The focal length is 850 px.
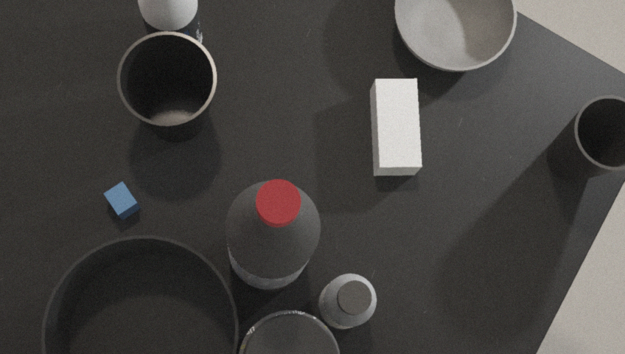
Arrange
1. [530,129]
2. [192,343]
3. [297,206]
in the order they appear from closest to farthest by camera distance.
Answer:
[297,206] → [192,343] → [530,129]

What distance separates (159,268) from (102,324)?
3.03 inches

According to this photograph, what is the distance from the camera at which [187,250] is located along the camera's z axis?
0.765m

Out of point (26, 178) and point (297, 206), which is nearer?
point (297, 206)

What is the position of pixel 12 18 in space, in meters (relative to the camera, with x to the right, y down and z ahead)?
(-0.313, -0.165, 0.889)

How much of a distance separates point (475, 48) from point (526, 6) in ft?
2.887

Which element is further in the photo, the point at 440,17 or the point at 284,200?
the point at 440,17

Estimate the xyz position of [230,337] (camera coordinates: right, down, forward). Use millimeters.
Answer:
(-81, 157, 834)

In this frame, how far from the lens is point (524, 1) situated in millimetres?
1729

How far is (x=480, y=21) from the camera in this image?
3.018ft

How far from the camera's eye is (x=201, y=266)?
2.710 feet

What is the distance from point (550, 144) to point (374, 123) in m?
0.191

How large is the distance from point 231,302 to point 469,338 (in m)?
0.257

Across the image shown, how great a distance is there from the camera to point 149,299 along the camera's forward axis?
32.91 inches

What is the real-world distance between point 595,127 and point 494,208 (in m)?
0.130

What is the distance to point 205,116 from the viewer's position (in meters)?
0.829

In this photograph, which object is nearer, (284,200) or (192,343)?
(284,200)

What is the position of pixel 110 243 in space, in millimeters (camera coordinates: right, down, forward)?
(-179, 59, 754)

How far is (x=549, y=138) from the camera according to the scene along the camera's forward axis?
35.69 inches

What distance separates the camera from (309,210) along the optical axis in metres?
0.661

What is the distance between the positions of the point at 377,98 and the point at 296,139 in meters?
0.096

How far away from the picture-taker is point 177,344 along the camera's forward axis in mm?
829

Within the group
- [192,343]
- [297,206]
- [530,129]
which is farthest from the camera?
[530,129]
